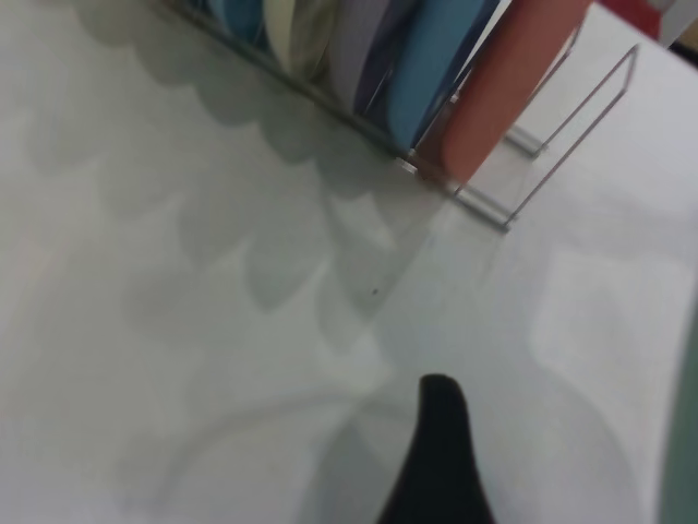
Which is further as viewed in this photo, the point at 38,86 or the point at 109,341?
the point at 38,86

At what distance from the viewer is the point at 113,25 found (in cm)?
36.3

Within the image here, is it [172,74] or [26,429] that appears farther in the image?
[172,74]

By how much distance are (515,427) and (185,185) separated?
0.201 m

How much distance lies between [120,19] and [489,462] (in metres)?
0.301

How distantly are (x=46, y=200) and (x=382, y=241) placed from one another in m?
0.165

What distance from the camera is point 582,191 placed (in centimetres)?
47.3

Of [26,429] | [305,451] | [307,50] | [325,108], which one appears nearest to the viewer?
[26,429]

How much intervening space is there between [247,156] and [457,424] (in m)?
0.271

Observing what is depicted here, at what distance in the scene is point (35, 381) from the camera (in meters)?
0.247

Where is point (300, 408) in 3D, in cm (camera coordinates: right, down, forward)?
(-2.4, 6.0, 28.7)

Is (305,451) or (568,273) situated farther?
(568,273)

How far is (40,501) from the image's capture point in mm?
227

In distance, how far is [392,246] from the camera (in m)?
0.364

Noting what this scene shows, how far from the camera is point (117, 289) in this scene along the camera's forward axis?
281mm

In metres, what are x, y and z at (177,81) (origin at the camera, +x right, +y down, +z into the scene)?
(-0.096, -0.102, 0.362)

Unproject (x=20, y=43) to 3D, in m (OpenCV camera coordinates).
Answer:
(-0.164, -0.111, 0.330)

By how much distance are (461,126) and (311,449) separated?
177 mm

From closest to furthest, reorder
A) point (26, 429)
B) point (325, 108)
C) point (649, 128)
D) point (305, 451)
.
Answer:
point (26, 429), point (305, 451), point (325, 108), point (649, 128)

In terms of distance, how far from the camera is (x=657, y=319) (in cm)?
42.4

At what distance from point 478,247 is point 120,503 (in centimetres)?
24.0

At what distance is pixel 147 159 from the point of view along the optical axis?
1.065 feet

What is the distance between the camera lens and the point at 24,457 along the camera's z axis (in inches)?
9.13
